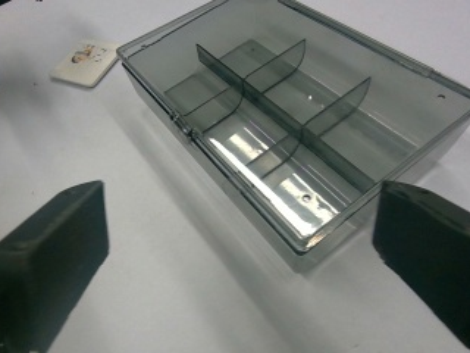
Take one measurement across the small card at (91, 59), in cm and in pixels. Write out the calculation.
True size ≈ 5.6 cm
Edges: (70, 81), (109, 42)
Apparent size = √((109 − 70)² + (81 − 42)²) = 55 px
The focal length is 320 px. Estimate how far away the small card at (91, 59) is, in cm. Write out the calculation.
Depth = focal length × true size / apparent size = 320 × 5.6 / 55 = 32.6 cm
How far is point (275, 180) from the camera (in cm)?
20.7
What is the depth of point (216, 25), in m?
0.252
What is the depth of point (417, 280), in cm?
7.9
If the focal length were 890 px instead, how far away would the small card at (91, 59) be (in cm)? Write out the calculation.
Depth = focal length × true size / apparent size = 890 × 5.6 / 55 = 90.6 cm
